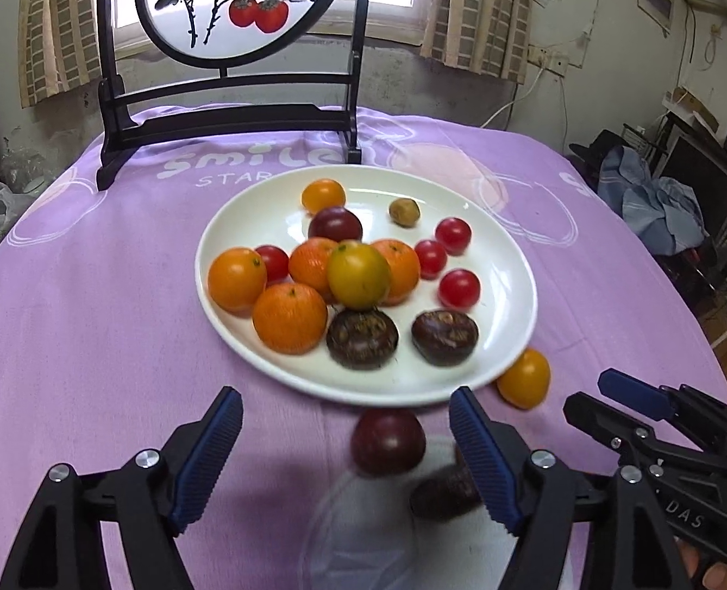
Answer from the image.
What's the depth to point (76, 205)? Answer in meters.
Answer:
0.290 m
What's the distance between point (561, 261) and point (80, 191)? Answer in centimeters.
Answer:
60.1 cm
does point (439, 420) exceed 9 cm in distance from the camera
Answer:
yes
